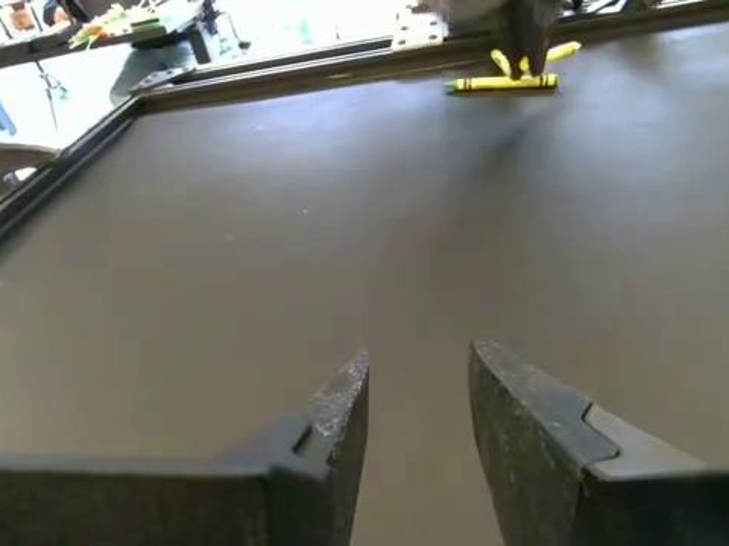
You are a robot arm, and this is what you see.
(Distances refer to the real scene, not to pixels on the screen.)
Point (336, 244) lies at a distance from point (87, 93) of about 346cm.
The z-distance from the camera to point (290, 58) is 53cm.
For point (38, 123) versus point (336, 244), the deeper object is point (38, 123).
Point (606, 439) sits 6cm from the camera.
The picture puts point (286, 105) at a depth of 46cm.
